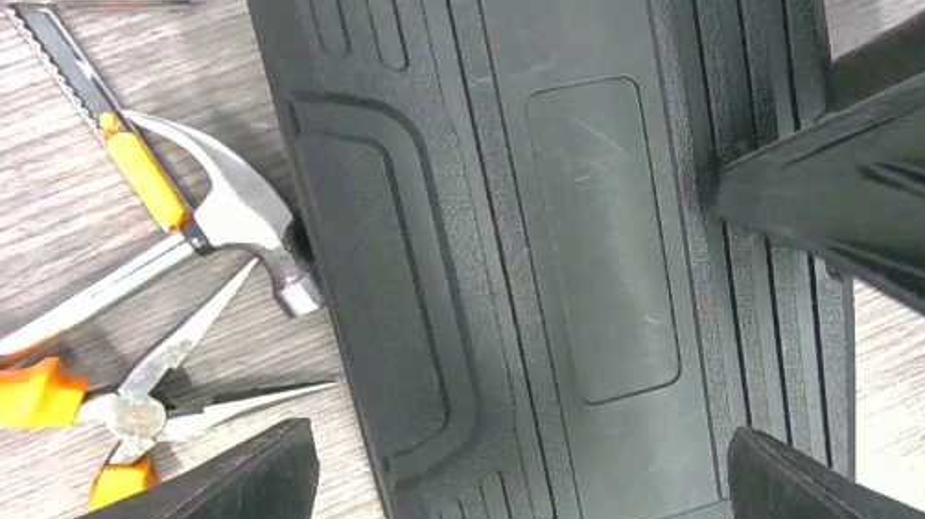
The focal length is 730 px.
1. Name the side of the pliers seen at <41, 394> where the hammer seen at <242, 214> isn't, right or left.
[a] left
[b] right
[a]
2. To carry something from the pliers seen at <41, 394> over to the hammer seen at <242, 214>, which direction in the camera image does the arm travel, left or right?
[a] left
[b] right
[b]
